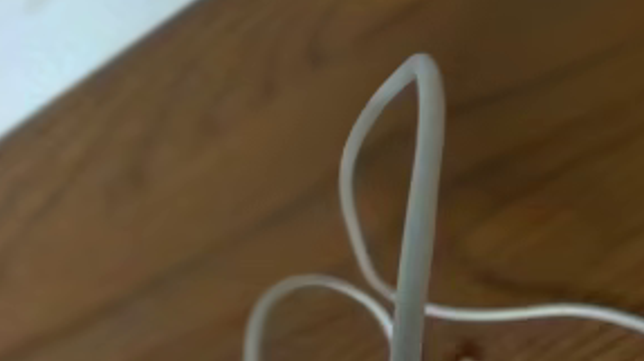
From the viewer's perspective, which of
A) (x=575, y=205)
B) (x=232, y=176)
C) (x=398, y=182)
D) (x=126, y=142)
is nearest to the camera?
(x=575, y=205)

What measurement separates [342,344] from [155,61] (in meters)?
0.147

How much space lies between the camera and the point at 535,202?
0.807 feet

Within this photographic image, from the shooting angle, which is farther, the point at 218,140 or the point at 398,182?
the point at 218,140

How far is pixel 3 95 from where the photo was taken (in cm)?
30.9

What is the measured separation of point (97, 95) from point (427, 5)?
0.472 ft

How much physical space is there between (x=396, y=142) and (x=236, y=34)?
8.6 cm

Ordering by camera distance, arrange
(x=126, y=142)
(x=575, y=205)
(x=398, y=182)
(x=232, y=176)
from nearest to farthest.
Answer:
(x=575, y=205)
(x=398, y=182)
(x=232, y=176)
(x=126, y=142)

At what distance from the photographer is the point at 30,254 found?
30.3 centimetres

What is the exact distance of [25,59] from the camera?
30.0cm

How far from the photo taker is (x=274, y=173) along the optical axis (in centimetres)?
28.1

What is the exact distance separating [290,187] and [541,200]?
93mm

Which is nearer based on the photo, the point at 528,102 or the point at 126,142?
the point at 528,102

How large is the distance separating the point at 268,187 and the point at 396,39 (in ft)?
0.248

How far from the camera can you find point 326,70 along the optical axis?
11.40 inches

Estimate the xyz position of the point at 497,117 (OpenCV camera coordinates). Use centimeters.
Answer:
(6.4, -2.3, 26.1)

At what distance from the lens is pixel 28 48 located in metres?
0.297

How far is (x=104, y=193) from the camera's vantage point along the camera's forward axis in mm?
302

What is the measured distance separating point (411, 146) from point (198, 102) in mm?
92

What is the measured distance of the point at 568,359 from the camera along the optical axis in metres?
0.225

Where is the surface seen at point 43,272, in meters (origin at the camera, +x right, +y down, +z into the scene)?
(-0.111, 0.037, 0.298)

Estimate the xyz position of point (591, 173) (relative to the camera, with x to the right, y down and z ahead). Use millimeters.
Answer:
(92, -2, 243)

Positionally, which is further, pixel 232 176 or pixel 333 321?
pixel 232 176
